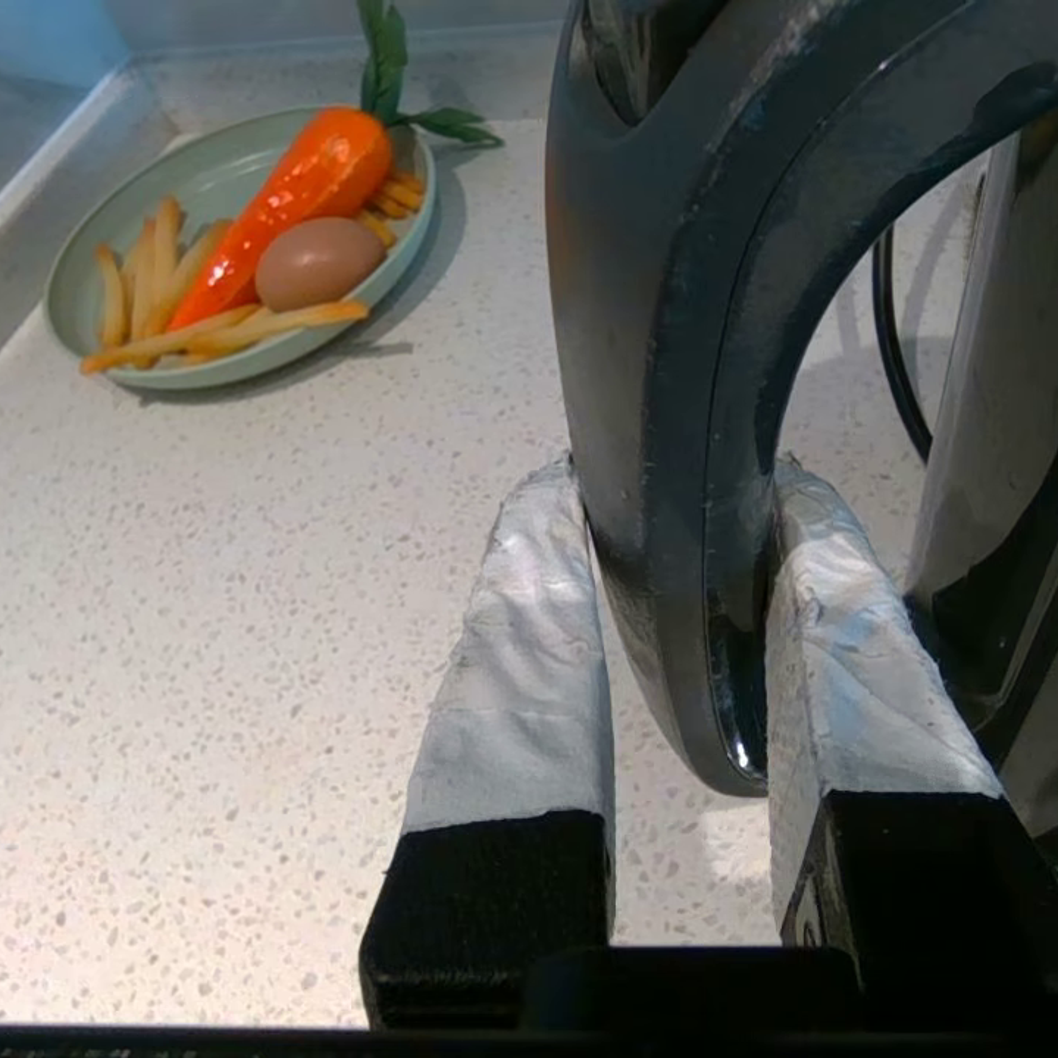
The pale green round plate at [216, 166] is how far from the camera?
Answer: The camera is 514 millimeters from the pale green round plate at [216, 166].
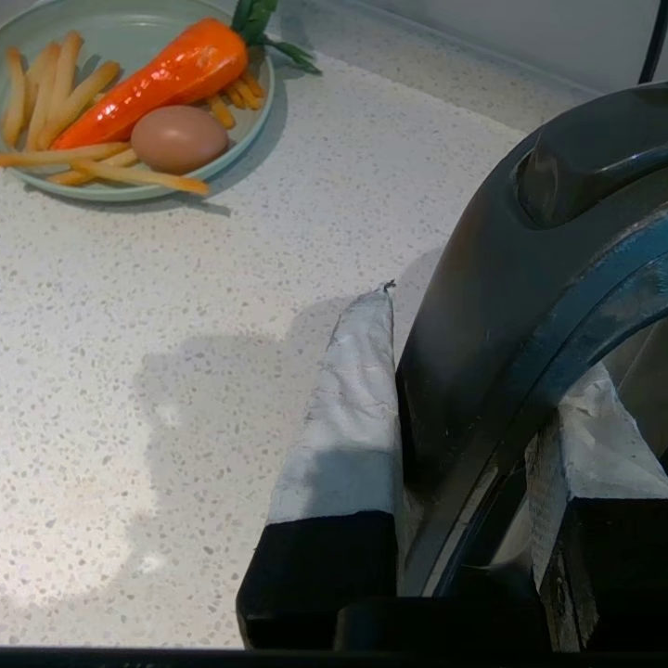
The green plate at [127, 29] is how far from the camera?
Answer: The camera is 445 millimeters from the green plate at [127, 29].
